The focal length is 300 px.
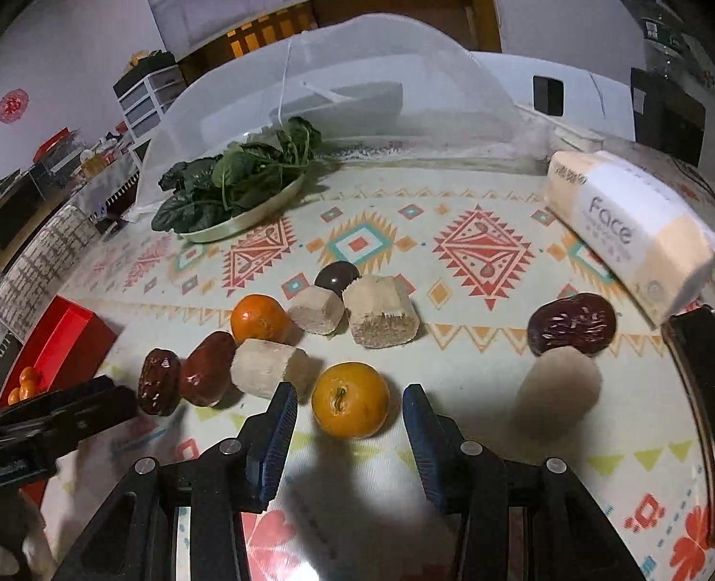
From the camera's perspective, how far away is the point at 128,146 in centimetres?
113.1

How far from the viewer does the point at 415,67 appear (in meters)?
0.275

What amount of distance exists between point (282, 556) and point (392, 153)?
0.353 meters

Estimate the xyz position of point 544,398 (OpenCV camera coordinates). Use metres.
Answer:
(0.072, 0.040, 0.092)

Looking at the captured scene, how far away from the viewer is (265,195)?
256mm

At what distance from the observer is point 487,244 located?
0.636ft

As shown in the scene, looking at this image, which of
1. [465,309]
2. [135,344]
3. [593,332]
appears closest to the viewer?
[593,332]

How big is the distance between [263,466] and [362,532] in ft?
0.207

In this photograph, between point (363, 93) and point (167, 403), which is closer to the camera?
point (167, 403)

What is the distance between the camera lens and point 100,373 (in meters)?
0.186

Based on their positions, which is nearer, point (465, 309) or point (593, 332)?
point (593, 332)

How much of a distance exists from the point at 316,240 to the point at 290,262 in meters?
0.029

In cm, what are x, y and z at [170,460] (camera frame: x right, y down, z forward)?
(-10.8, 9.6, 12.5)

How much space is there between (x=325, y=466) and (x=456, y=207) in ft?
0.696

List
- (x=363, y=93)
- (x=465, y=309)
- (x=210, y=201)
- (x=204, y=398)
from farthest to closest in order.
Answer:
(x=363, y=93), (x=210, y=201), (x=465, y=309), (x=204, y=398)

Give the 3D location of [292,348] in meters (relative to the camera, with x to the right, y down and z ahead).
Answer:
(-0.030, 0.027, 0.134)

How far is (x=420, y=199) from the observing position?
0.250 metres

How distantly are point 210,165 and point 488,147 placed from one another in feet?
0.945

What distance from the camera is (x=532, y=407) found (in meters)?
0.102

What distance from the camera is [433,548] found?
3.18 inches

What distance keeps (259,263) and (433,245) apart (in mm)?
136

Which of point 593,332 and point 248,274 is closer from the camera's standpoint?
point 593,332

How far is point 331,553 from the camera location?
0.086 meters
